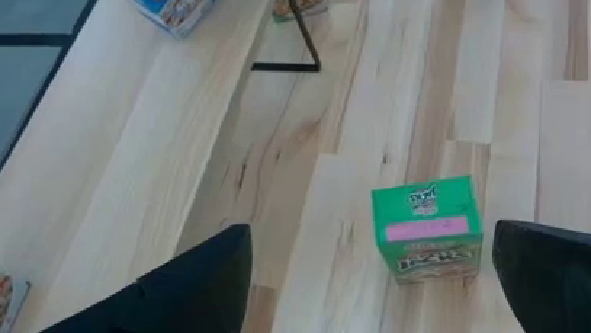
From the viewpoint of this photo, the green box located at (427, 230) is 0.313 meters away.
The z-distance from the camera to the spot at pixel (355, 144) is 0.503 meters.
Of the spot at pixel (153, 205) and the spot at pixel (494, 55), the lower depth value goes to the spot at pixel (153, 205).
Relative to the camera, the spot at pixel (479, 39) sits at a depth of 0.516 meters.
